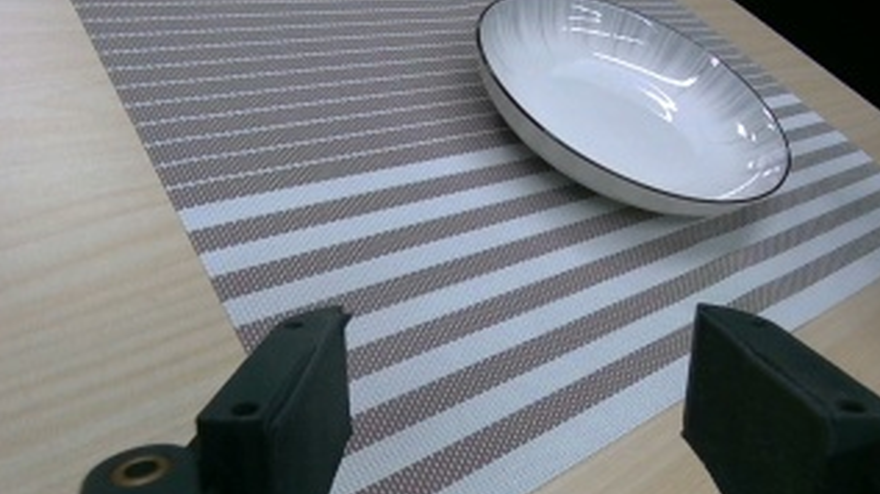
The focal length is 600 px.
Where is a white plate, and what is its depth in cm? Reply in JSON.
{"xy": [620, 101], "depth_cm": 36.6}
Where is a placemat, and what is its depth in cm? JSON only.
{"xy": [362, 192], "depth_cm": 25.7}
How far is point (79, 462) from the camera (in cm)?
16.2
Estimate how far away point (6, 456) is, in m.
0.16
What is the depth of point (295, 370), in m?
0.08
